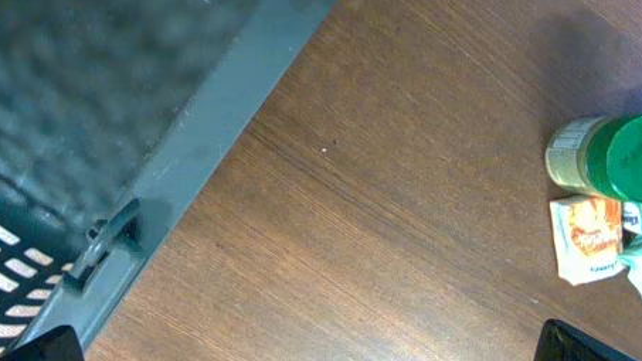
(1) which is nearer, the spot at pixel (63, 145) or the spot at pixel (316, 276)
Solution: the spot at pixel (63, 145)
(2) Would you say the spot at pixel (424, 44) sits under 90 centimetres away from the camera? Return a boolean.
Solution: true
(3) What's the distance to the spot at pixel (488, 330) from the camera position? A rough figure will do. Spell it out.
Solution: forty-four centimetres
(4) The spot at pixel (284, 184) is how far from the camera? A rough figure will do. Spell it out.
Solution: forty-one centimetres
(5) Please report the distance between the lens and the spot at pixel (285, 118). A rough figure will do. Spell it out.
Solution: forty centimetres
